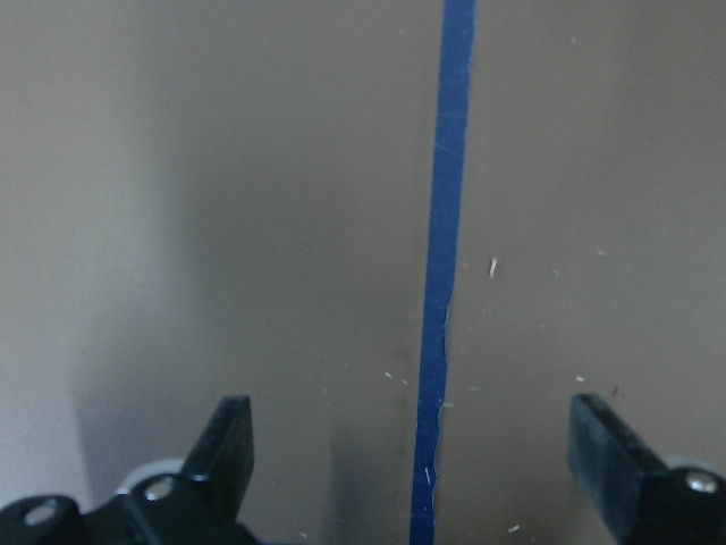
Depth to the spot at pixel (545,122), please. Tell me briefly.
It's roughly 16.8 centimetres from the lens.
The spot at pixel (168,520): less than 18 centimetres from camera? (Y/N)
Y
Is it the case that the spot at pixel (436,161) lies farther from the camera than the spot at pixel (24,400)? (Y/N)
N
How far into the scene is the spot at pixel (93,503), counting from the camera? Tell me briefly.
I'd estimate 21.5 centimetres.
